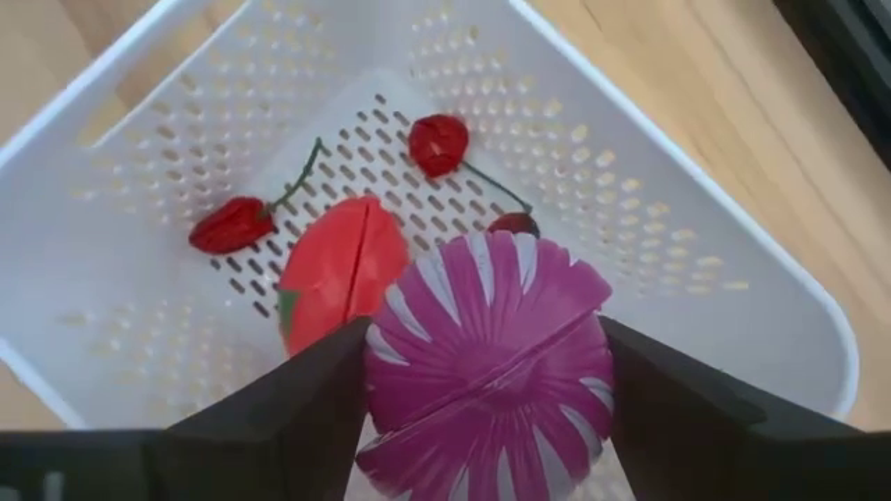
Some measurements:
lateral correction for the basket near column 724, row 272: Right 8 centimetres.
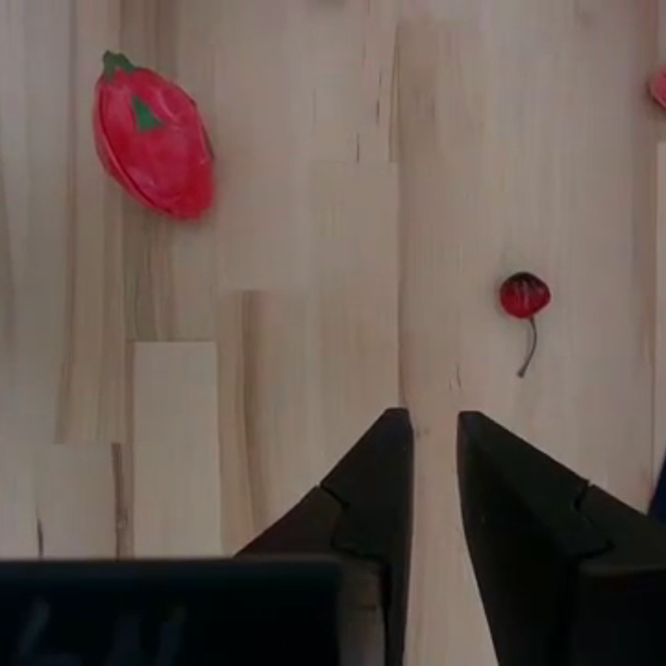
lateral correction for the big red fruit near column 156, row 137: Left 11 centimetres.
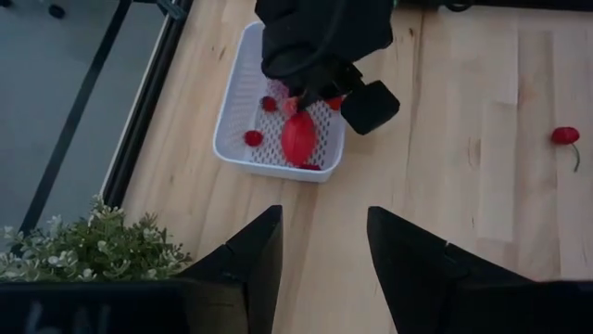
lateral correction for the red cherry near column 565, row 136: Right 33 centimetres.
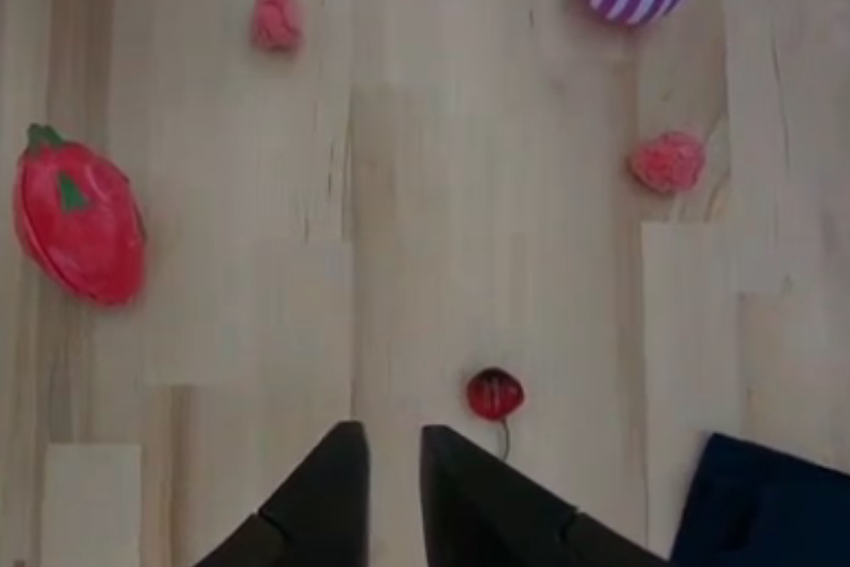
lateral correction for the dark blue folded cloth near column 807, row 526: Right 21 centimetres.
